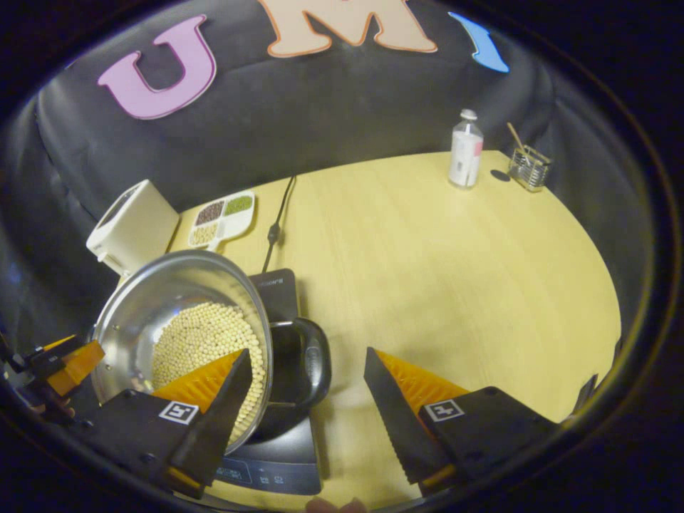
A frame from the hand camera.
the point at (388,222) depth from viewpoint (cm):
37
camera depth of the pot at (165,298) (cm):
23
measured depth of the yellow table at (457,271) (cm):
30
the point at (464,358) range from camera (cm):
22
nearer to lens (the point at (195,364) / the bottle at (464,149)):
point at (195,364)
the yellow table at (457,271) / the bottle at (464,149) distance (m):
0.27
